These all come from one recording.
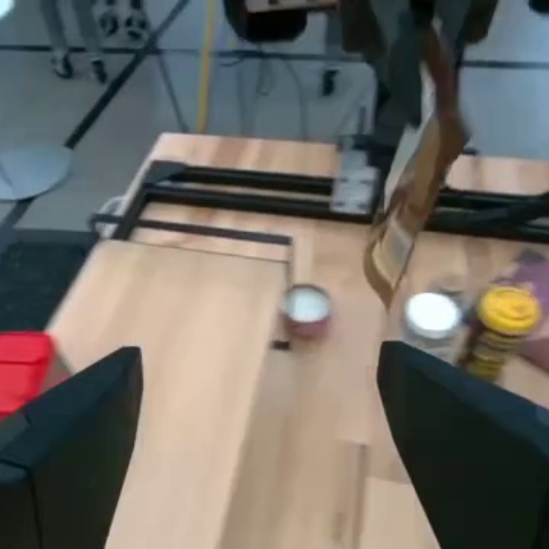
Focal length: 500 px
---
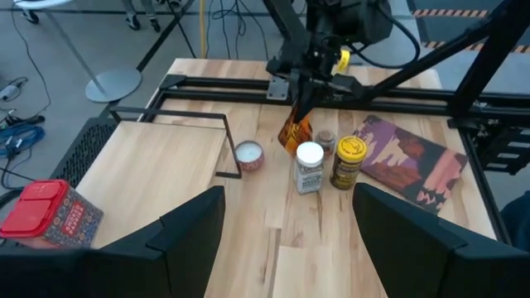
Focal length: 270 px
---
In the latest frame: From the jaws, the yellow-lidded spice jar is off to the right as seen in the photo.
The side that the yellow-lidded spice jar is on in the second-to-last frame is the right.
